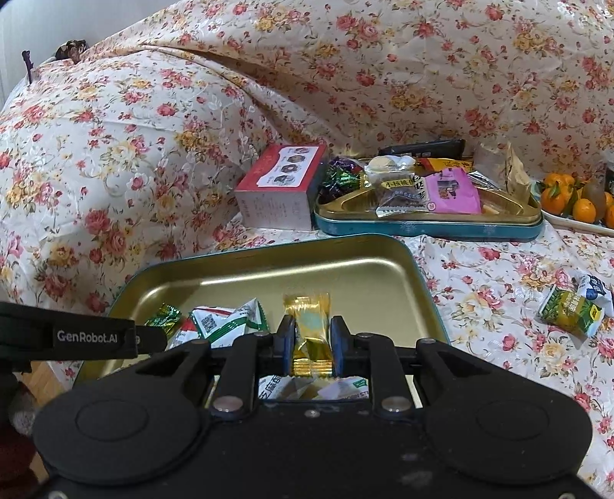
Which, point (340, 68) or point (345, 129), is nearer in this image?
point (340, 68)

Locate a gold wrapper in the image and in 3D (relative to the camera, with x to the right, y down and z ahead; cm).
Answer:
[309, 326], at (-0.2, 3.3, 12.3)

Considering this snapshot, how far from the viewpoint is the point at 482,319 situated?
0.21 meters

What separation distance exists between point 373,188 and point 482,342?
0.22 metres

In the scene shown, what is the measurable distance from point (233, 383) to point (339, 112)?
0.46 m

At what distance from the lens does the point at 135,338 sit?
0.12 meters

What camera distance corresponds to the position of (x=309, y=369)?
107 mm

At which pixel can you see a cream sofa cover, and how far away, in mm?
[480,276], 251 mm

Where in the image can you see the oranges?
(568, 196)

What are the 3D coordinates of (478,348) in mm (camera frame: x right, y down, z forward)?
(131, 78, 191)

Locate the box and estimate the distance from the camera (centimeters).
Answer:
(280, 188), 33.6 centimeters

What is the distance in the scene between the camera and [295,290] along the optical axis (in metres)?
0.28

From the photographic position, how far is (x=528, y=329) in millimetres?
188

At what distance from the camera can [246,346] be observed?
3.26 inches

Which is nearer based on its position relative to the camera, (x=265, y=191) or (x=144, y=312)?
(x=144, y=312)

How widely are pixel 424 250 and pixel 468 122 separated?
245mm

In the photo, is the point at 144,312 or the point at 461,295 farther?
the point at 144,312

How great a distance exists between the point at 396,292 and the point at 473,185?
17.5 centimetres

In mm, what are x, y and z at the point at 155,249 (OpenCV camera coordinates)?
(-184, -2, 296)

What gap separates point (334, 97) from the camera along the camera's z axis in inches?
16.40

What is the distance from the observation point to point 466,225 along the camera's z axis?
283 mm
